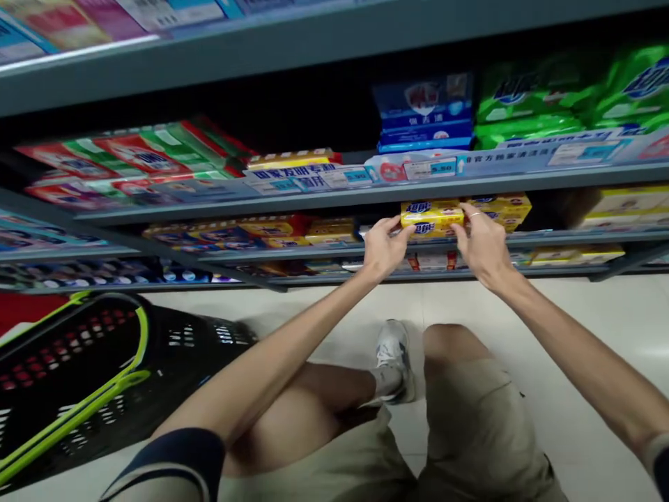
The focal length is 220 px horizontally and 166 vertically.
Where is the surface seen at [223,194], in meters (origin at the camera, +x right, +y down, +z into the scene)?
(-0.165, -0.120, 0.431)

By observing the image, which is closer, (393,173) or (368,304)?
(393,173)

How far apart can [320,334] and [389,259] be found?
0.157m

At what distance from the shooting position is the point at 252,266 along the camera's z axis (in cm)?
82.6

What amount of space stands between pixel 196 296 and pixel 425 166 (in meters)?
1.315

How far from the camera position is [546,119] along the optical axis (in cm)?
19.5

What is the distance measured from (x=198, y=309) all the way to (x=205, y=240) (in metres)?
0.747

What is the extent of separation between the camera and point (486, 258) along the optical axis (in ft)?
0.836

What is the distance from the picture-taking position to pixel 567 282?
56.5cm

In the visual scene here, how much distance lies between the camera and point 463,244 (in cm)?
29.6

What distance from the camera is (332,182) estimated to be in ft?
1.107

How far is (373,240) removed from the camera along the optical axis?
0.346 meters

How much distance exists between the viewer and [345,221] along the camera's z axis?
1.765ft

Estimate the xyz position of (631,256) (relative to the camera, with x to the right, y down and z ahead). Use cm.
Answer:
(80.0, 2.0, 37.0)

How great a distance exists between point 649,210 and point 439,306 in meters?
0.647

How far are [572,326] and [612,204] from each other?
303 mm

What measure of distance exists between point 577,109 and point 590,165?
8.7 cm

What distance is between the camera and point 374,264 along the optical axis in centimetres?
32.5

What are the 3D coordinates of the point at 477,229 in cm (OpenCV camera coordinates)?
(19.0, -4.1, 25.6)
